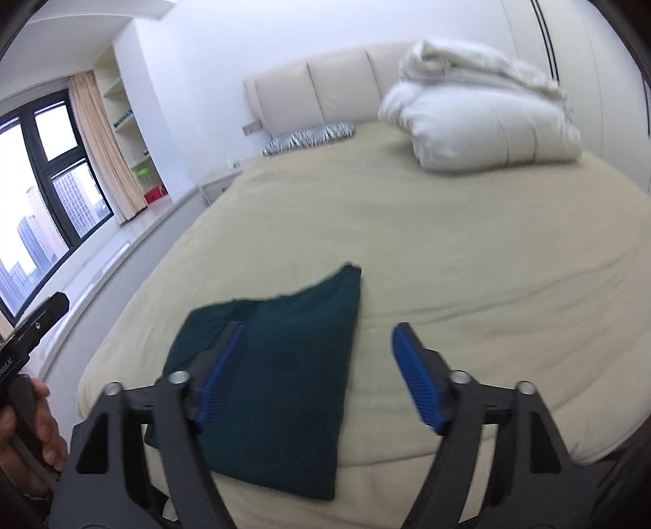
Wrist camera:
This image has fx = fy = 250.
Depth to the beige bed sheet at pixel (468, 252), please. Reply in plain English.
268 mm.

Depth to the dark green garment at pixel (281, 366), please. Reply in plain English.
208 mm.

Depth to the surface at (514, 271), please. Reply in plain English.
220 mm.

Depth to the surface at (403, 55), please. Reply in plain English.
1041 mm.

